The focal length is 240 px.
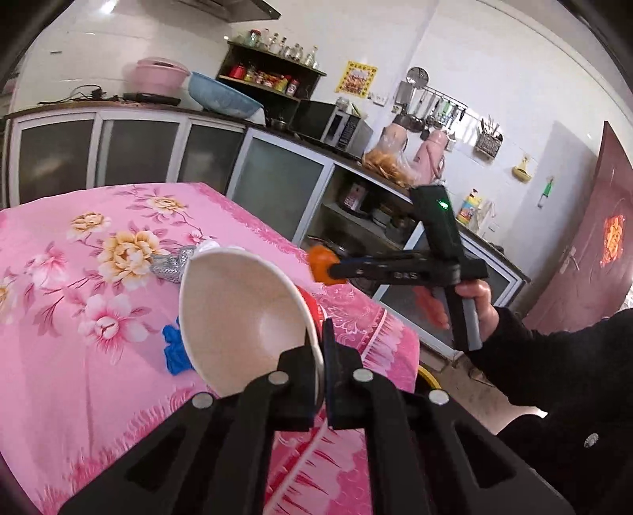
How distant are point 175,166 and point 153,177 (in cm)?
13.3

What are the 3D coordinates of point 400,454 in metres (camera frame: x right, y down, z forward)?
(0.021, 0.046, 0.044)

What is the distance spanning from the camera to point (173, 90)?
918 millimetres

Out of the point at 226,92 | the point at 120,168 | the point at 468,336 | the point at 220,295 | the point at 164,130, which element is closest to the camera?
the point at 220,295

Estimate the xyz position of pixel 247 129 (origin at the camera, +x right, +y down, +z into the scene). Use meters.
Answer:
(-0.426, -0.859, 1.284)

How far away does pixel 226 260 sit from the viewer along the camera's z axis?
0.118m

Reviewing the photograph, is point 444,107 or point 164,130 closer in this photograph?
point 164,130

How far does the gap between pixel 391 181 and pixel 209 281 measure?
113.0 centimetres

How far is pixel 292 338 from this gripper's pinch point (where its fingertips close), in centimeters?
2.4

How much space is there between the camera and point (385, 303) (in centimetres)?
125.8

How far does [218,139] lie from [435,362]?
181.2cm

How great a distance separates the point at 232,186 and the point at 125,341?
56.90 inches

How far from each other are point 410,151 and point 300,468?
1.690m

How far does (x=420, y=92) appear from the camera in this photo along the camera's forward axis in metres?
1.245

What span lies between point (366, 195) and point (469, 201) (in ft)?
2.258

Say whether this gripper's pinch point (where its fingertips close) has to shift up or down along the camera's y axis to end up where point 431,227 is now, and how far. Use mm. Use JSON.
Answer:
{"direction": "up", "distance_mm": 77}

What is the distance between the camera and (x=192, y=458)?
0.140ft

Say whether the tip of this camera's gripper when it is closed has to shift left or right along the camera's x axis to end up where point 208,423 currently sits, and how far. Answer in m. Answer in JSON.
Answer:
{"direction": "left", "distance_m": 0.032}

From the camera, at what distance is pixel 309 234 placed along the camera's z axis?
1.397 m

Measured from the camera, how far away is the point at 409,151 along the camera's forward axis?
1.400 m

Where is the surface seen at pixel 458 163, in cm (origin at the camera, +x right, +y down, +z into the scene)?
(94.8, -69.9, 130.9)

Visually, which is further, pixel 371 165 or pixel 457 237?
pixel 371 165

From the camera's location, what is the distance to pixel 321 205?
130.7cm

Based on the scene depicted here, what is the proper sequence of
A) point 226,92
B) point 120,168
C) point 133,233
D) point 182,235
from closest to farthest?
point 133,233, point 182,235, point 120,168, point 226,92

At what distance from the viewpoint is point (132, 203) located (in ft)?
1.286

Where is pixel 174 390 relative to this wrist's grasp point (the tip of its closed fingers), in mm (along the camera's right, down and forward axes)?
(-132, 79, 48)

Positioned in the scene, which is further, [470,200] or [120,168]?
[470,200]
